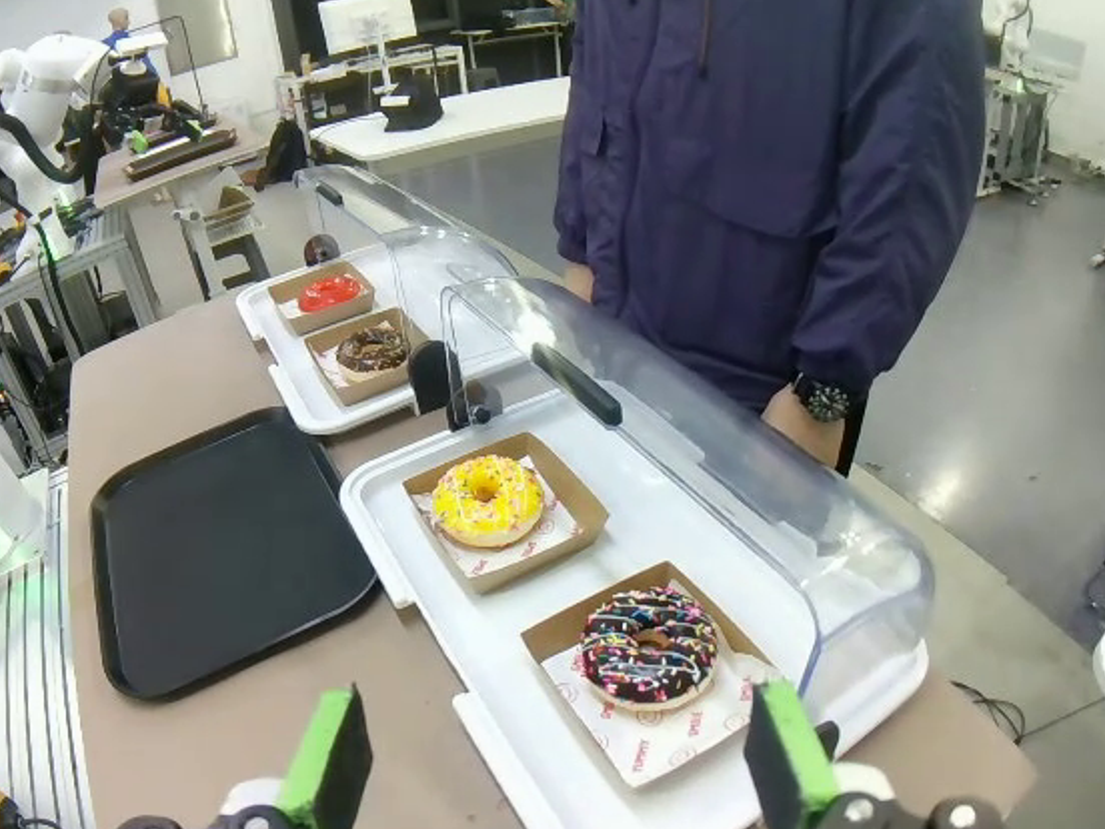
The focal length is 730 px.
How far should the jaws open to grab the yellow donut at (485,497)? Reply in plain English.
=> Something like 8.8 cm.
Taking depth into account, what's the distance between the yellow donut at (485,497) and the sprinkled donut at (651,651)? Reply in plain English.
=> I'd say 20.7 cm.
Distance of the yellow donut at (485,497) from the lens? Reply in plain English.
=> The depth is 59.6 cm.
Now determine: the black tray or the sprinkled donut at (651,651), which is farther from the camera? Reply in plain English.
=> The black tray is more distant.
